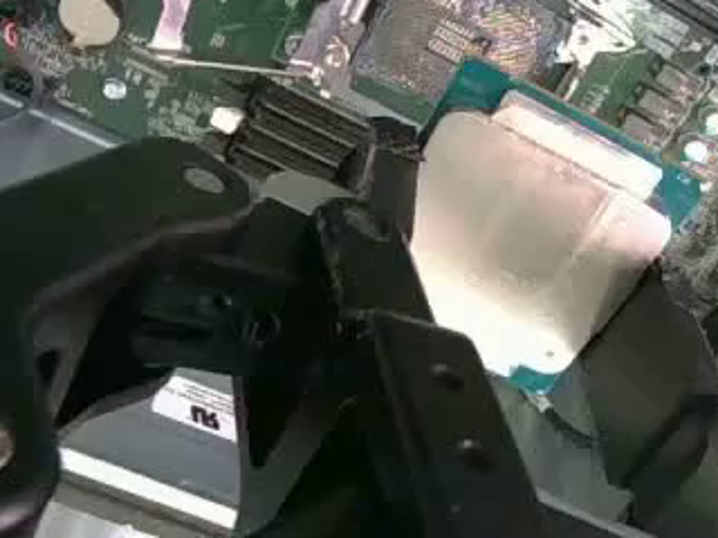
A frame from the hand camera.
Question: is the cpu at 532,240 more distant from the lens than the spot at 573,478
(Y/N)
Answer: N

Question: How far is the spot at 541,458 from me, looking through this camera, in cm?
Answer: It's about 31.5cm away.

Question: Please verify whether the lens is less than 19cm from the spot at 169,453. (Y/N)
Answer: N

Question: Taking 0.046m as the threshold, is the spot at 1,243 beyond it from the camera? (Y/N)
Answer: Y

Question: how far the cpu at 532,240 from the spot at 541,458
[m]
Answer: My estimate is 0.193m.

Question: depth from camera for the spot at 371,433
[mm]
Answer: About 82mm.

